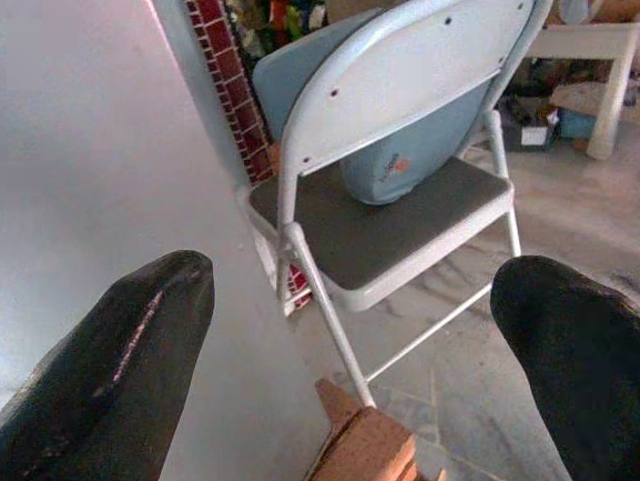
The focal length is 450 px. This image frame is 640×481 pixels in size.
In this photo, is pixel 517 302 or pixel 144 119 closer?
pixel 517 302

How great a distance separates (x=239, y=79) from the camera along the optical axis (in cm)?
84.8

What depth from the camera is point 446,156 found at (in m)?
0.786

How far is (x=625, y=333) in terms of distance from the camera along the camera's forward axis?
0.064 m

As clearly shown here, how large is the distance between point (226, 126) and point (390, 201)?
354 mm

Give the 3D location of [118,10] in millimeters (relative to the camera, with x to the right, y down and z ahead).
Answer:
(-132, -151, 303)

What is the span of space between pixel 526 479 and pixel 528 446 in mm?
60

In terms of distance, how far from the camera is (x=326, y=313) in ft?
2.194

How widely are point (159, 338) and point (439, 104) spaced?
23.42 inches

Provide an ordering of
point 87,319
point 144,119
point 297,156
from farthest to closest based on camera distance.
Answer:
point 297,156, point 144,119, point 87,319

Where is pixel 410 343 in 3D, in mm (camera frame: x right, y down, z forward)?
(161, 182, 794)

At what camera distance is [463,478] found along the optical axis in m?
0.773

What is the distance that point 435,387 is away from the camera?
910 mm

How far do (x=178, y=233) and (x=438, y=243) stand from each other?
441 millimetres

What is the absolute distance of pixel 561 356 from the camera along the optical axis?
0.252 feet

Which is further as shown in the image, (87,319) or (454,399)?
(454,399)

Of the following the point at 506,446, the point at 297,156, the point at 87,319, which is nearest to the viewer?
the point at 87,319

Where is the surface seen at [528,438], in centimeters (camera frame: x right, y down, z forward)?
(37.7, 35.7, 80.0)

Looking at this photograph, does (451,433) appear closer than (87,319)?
No

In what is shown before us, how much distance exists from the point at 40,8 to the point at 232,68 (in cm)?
59.1

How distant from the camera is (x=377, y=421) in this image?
2.239 feet

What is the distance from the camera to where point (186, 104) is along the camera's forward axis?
0.345 metres

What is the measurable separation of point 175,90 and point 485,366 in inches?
32.42
